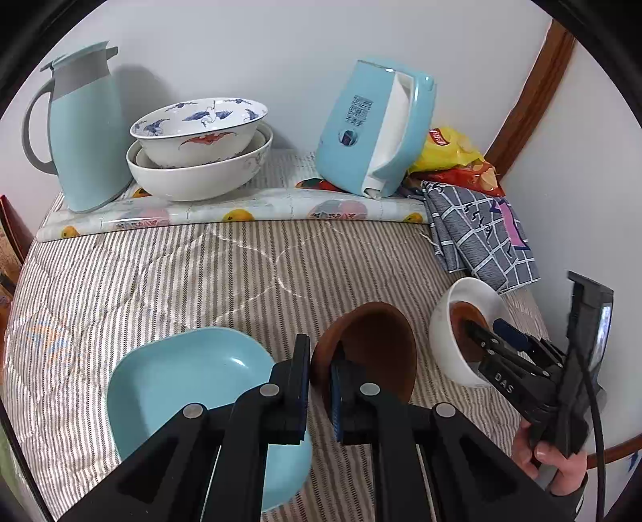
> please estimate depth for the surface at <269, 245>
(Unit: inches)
approximately 10.7in
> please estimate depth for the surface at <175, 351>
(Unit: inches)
approximately 6.5in
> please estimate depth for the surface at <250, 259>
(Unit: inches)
approximately 10.2in
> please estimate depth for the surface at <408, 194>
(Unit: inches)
approximately 14.9in
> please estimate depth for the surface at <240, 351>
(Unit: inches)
approximately 7.0in
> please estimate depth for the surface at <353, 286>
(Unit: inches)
approximately 10.7in
